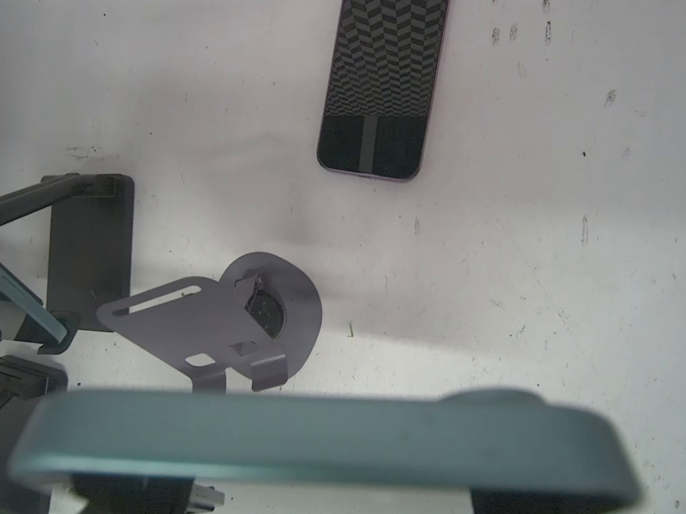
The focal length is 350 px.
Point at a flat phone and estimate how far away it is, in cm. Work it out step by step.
Position in the image: (387, 61)
Edge pixels: (334, 46), (437, 64)
Apparent size = √((437 - 334)² + (64 - 46)²) = 105 px
Real size ≈ 7.0 cm
Depth = focal length × real size / apparent size = 350 × 7.0 / 105 = 23.3 cm
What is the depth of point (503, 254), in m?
0.23
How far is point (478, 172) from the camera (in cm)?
23.1
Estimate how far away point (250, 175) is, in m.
0.26
